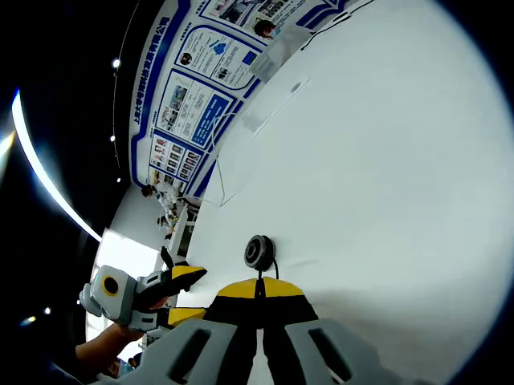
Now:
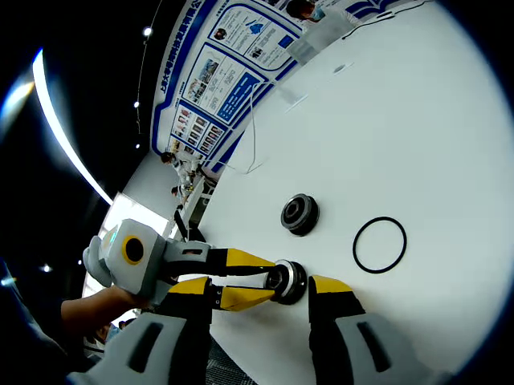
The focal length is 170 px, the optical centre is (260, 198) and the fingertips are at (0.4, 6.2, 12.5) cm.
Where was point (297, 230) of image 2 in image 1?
[257, 268]
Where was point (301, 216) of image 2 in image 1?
[258, 256]
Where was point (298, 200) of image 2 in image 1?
[255, 241]
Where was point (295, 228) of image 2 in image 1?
[254, 267]
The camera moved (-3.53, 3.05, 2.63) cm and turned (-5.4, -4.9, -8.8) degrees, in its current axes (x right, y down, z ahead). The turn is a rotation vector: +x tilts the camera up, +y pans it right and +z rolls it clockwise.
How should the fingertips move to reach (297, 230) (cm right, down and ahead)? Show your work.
Same point in image 1: (257, 268)
Lens distortion: small
With the camera's turn undone = (257, 268) rotated by (5.4, 4.9, 8.8) degrees = (262, 250)
Shift in x = 262 - 297 = -35 px
Pixels from centre = 262 - 260 = 2 px
Depth = (focal length · move right - pixels from centre · move ahead) / shift = (170 · (-3.53) - 2 · 2.63) / (-35) = (-600.1 - 5.26) / (-35) = -605.36 / (-35) = 17.3 cm
Right of the camera = (x - centre x) · depth / focal length = (297 - 260) · 17.3 / 170 = 3.8 cm
Down from the camera = (y - centre y) · depth / focal length = (230 - 198) · 17.3 / 170 = 3.3 cm
Offset = (right, down, depth) - fingertips = (3.8, 3.3, 17.3) - (0.4, 6.2, 12.5) = (3.4, -2.9, 4.8) cm
Would closing now pinch that exact spot? no
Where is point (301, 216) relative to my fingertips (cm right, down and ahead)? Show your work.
Same point in image 1: (258, 256)
Lens distortion: small
With the camera's turn undone = (258, 256) rotated by (5.4, 4.9, 8.8) degrees = (265, 239)
Shift in x = 265 - 301 = -36 px
Pixels from centre = 265 - 260 = 5 px
Depth = (focal length · move right - pixels from centre · move ahead) / shift = (170 · (-3.53) - 5 · 2.63) / (-36) = (-600.1 - 13.15) / (-36) = -613.25 / (-36) = 17.0 cm
Right of the camera = (x - centre x) · depth / focal length = (301 - 260) · 17.0 / 170 = 4.1 cm
Down from the camera = (y - centre y) · depth / focal length = (216 - 198) · 17.0 / 170 = 1.8 cm
Offset = (right, down, depth) - fingertips = (4.1, 1.8, 17.0) - (0.4, 6.2, 12.5) = (3.7, -4.4, 4.5) cm
Would closing now pinch that exact spot? no
